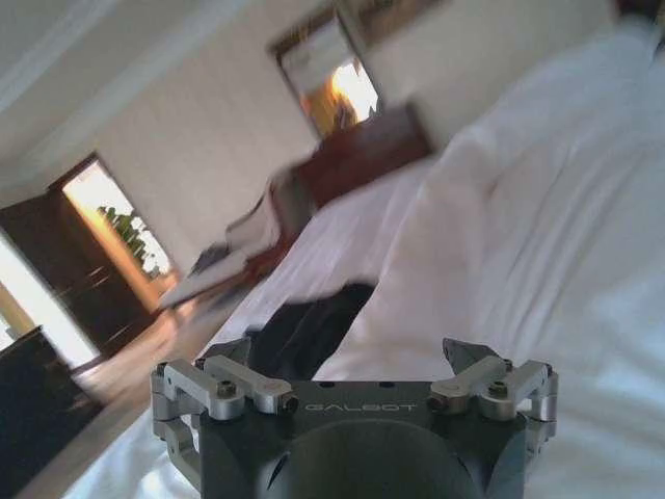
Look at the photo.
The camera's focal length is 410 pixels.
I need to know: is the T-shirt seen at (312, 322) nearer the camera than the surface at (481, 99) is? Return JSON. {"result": true}
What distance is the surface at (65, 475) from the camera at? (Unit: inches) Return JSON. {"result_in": 95.5}
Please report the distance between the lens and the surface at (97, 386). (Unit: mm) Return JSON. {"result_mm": 3891}
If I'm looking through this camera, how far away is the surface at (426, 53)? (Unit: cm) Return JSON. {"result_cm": 341.0}
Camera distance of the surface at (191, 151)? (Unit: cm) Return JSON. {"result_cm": 423.1}
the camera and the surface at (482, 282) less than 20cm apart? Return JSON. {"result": false}
